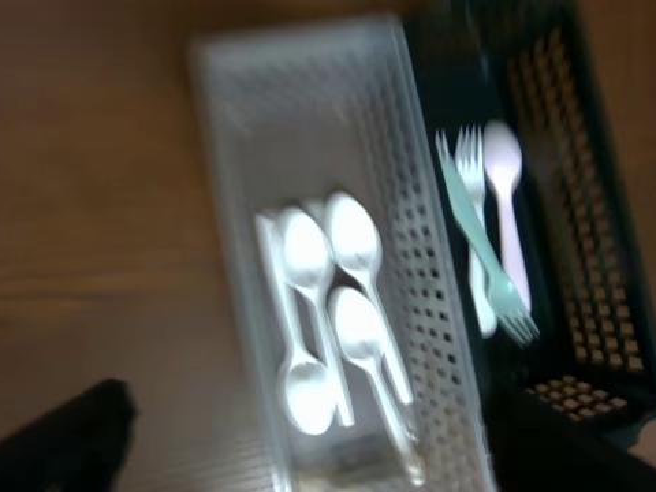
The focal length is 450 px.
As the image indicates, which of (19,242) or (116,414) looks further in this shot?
(19,242)

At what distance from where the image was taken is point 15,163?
31.3 cm

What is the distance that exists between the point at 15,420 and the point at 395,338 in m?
0.29

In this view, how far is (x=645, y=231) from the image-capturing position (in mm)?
413

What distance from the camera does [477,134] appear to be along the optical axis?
37.5cm

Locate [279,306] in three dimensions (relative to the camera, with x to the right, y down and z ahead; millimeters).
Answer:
(-37, 47, 339)

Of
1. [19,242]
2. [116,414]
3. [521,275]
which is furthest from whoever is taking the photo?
[521,275]

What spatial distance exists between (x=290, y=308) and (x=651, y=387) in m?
0.25

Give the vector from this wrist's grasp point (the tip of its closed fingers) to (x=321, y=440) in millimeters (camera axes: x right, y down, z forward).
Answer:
(2, 118, 250)

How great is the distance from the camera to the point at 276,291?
338 mm

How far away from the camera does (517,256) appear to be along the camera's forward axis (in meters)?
0.37

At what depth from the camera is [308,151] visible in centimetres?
35.2

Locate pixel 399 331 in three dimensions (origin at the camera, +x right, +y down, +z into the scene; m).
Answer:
(0.057, 0.068, 0.358)

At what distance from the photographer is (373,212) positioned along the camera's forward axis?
356mm

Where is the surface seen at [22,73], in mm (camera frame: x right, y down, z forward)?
(-229, -130, 317)

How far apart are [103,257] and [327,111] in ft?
0.68

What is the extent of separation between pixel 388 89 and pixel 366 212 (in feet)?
0.32

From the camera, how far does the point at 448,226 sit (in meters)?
0.28

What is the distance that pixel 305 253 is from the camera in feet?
1.10

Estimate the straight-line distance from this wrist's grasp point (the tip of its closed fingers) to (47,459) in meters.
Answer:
0.05

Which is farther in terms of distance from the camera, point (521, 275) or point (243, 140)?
point (521, 275)

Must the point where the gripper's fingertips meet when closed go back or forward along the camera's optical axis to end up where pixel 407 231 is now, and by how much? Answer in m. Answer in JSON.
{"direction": "forward", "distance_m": 0.223}

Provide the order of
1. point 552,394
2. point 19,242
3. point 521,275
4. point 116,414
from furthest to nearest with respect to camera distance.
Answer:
point 521,275, point 552,394, point 19,242, point 116,414

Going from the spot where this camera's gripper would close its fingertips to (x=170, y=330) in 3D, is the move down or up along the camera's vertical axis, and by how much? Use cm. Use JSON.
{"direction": "down", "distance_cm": 3.0}

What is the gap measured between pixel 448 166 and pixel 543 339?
6.36 inches

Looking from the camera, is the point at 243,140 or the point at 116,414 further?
the point at 243,140

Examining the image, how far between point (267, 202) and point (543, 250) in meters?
0.23
